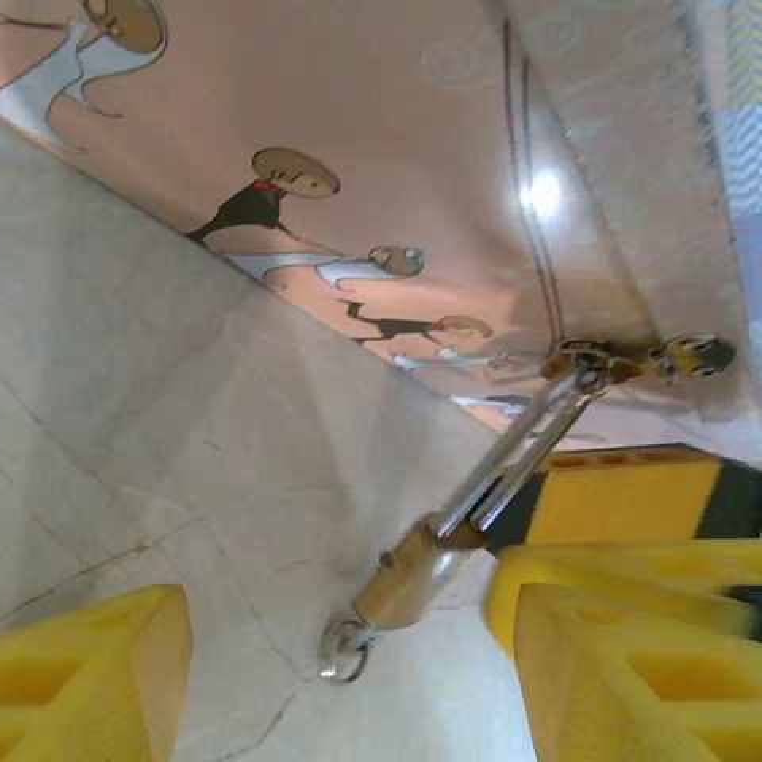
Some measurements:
how do i move the hand so it points straight at the pink box @ (324, 111), left/right and up/down
[millimeters] No need to be exact. 3 mm to the left and 69 mm up to line up with the pink box @ (324, 111).
How far does the TCP still need to travel forward to reach the level of the small brass padlock @ (419, 583), in millimeters? No need to be exact. About 35 mm, forward only.
How far away along the pointing direction is the pink box @ (324, 111) from the gripper fingertips, in millimeters? No need to be exact. 14 mm forward.
is the small brass padlock @ (419, 583) left of the jaws no
